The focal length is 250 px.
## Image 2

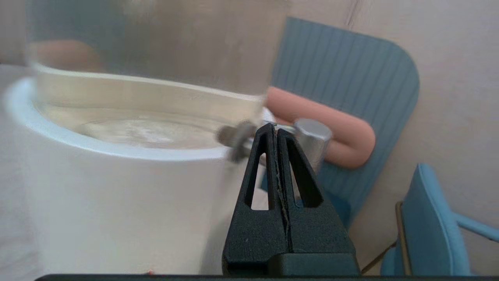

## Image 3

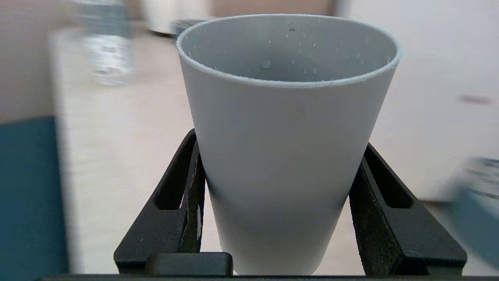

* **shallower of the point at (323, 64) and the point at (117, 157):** point at (323, 64)
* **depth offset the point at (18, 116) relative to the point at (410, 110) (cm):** 72
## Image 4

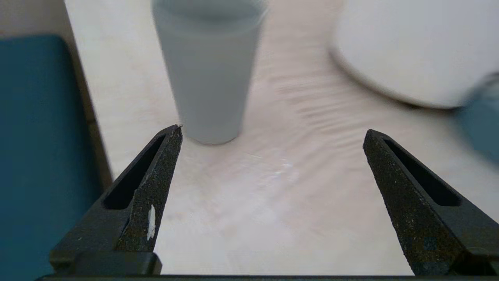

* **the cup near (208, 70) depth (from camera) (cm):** 18
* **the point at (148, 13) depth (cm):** 42
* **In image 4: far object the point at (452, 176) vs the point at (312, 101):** point at (312, 101)
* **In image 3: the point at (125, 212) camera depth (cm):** 28
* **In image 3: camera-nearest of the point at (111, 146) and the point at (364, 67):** point at (364, 67)
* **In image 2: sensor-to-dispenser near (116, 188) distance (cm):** 17
